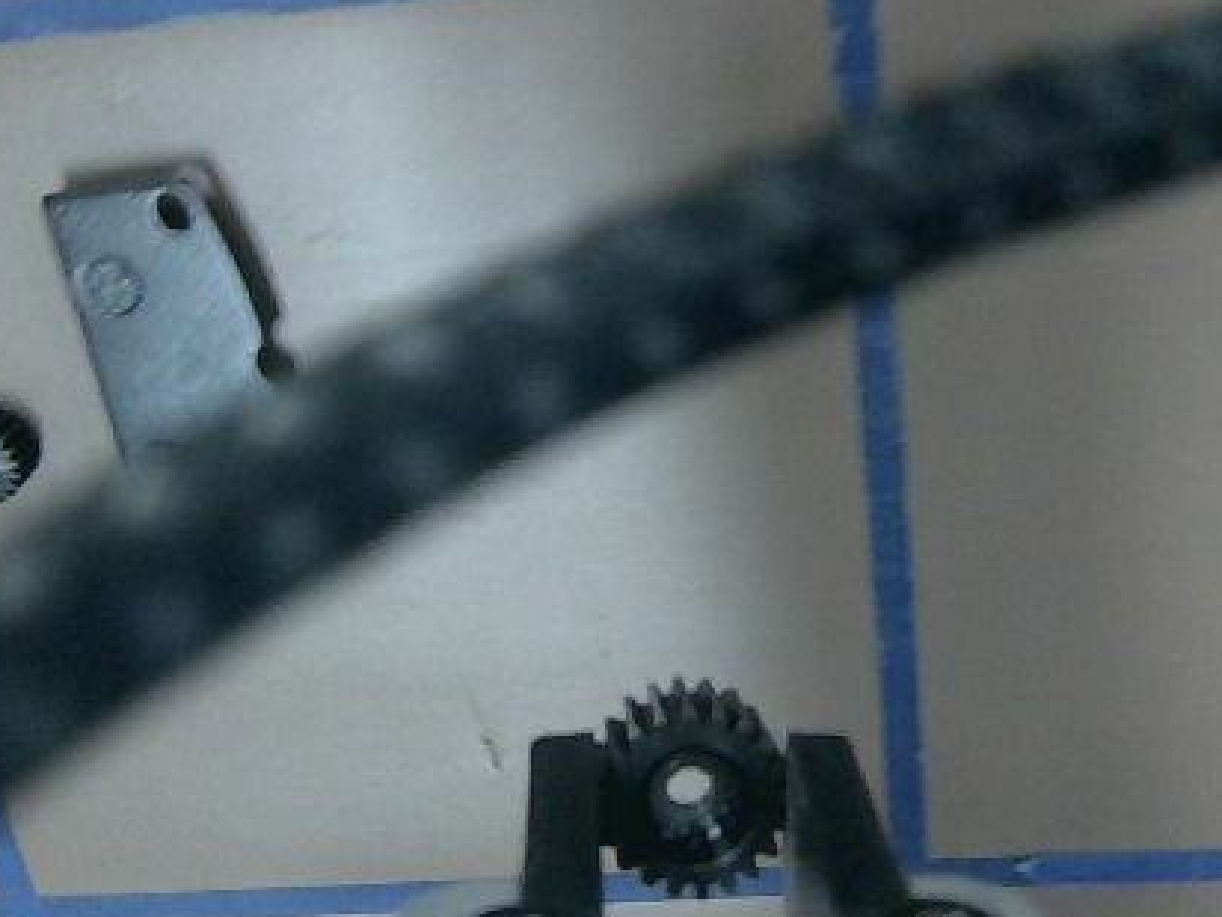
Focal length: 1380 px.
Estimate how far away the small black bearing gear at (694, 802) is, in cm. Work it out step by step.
True span ≈ 2.2 cm
Endpoints: (694, 687), (694, 891)
Span in pixels = 891 - 687 = 204 px
Depth = focal length · true span / span in pixels = 1380 · 2.2 / 204 = 14.9 cm
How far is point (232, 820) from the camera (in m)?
0.37
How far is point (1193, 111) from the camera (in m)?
0.18
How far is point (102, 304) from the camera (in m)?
0.31
